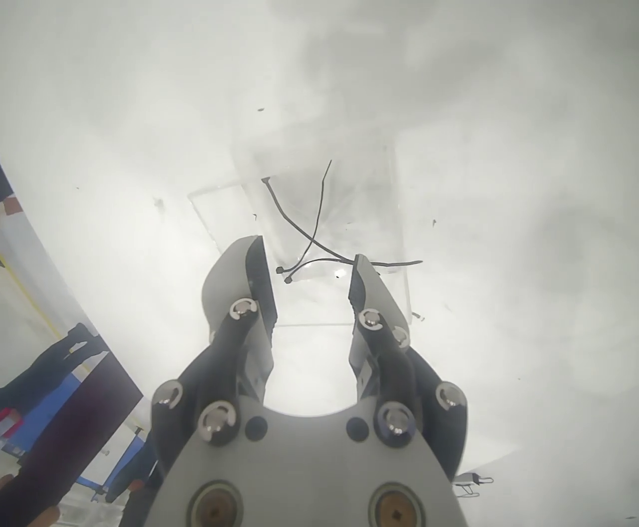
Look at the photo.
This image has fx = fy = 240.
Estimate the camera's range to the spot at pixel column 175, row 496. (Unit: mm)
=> 46 mm
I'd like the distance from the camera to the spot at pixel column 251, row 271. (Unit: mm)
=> 106 mm
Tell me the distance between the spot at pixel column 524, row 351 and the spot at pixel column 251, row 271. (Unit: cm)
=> 21.0 cm
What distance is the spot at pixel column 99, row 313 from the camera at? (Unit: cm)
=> 30.4 cm
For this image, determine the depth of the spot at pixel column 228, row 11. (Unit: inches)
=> 3.9 in
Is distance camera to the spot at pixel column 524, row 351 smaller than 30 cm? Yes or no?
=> yes
